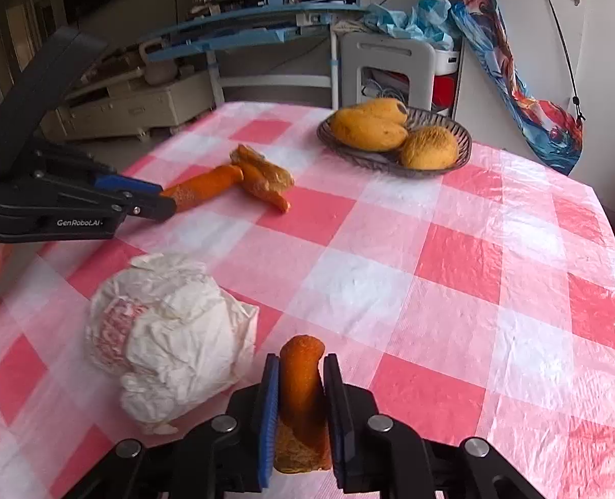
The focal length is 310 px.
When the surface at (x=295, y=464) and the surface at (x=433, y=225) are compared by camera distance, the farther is the surface at (x=433, y=225).
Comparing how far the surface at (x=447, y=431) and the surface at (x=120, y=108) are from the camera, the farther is the surface at (x=120, y=108).
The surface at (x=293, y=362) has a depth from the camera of 104 mm.
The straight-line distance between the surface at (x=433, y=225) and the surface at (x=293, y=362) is 149 mm.
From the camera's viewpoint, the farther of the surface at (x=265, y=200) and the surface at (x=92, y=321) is the surface at (x=265, y=200).
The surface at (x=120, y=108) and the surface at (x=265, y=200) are 1692 mm apart.
